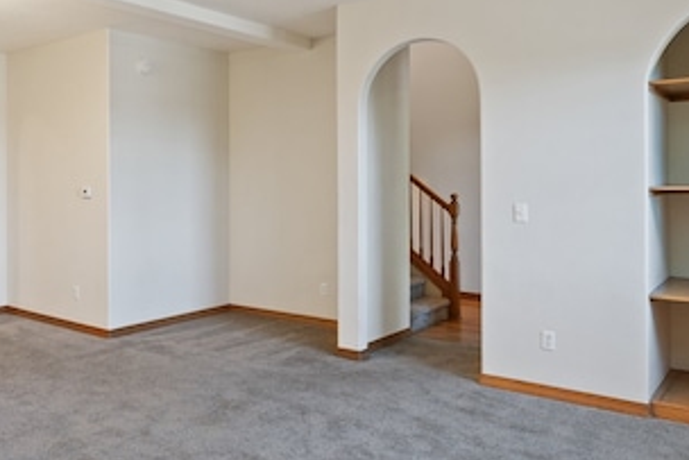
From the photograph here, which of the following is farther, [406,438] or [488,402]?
[488,402]

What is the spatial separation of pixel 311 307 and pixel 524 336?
2.35 m

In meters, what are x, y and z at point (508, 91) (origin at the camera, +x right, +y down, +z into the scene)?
(1.01, -0.92, 4.62)

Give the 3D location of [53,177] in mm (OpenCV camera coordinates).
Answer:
(-2826, -498, 5970)

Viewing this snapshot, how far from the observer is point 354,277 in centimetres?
525

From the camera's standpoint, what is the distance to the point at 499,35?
182 inches

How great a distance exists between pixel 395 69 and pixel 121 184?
2.60 meters

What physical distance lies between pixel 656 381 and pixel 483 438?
1355mm

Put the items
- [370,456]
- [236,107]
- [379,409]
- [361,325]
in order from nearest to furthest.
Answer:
[370,456]
[379,409]
[361,325]
[236,107]

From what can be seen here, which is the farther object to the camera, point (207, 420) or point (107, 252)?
point (107, 252)

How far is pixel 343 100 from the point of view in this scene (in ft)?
16.8

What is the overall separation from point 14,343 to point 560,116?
4.50m

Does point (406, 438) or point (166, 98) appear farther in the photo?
point (166, 98)

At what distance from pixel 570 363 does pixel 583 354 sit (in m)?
0.10

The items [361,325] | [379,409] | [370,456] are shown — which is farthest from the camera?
[361,325]

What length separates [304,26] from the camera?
5.84 m

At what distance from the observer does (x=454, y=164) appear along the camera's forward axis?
8023mm

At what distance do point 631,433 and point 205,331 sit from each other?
3.36 meters

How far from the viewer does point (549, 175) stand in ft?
15.0

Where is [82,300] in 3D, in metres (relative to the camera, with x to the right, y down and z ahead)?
(-2.42, 0.66, 5.78)

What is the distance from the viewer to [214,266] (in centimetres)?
679

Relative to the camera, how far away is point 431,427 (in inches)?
156

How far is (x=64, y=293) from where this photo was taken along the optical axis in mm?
5933
